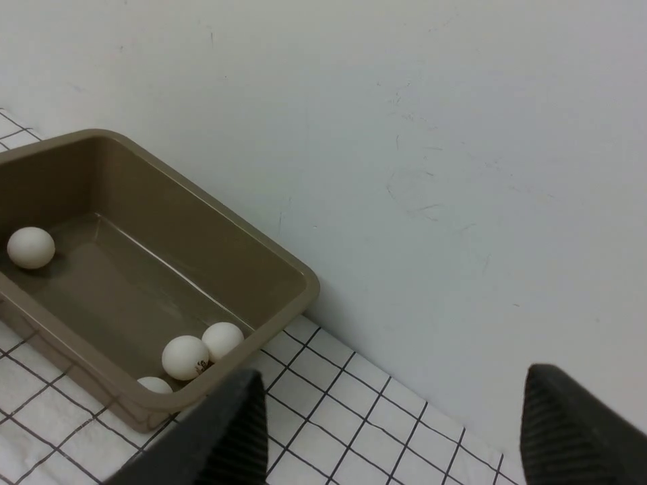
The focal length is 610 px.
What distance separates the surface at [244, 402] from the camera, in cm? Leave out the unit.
10.1
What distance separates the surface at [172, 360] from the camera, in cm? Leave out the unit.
55.9
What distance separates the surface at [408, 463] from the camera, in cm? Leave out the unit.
59.3
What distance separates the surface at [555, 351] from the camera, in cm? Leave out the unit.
56.2
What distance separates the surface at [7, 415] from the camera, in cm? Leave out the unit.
50.7
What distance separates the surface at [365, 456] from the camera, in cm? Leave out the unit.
58.3
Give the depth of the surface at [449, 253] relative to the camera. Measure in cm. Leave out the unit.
57.4
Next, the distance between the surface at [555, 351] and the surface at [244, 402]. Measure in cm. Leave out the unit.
52.1
